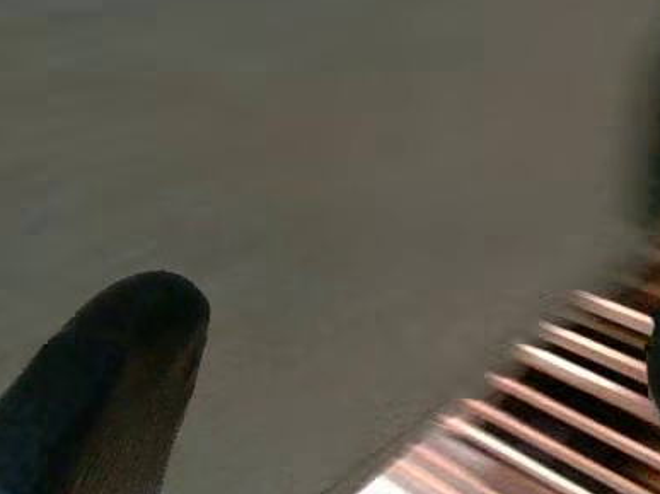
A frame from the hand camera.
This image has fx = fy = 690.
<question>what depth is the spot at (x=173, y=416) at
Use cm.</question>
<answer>9 cm.</answer>
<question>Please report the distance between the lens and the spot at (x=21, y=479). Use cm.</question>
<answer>6 cm.</answer>
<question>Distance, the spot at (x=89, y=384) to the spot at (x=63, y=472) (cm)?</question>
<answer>1 cm.</answer>
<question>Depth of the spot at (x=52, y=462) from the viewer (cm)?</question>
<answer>6 cm.</answer>
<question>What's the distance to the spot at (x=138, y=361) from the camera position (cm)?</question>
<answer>8 cm.</answer>
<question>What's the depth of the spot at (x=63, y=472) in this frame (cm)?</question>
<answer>6 cm.</answer>
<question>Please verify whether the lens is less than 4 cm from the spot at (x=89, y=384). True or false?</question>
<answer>False.</answer>
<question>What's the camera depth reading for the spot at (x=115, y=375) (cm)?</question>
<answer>7 cm.</answer>
